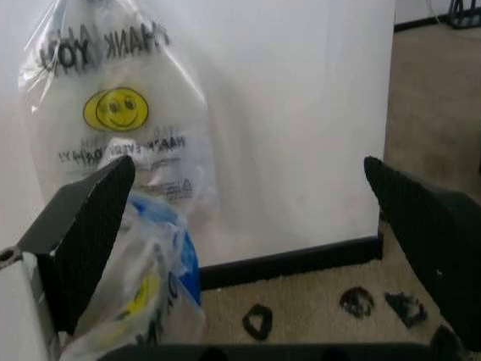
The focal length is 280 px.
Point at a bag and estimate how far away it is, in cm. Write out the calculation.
Location: (107, 90)
Edge pixels: (23, 102), (196, 82)
Apparent size = √((196 - 23)² + (102 - 82)²) = 174 px
Real size ≈ 30.5 cm
Depth = focal length · real size / apparent size = 280 · 30.5 / 174 = 49.1 cm
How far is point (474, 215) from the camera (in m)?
0.077
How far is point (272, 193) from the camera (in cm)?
59.4
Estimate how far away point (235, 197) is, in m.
0.594
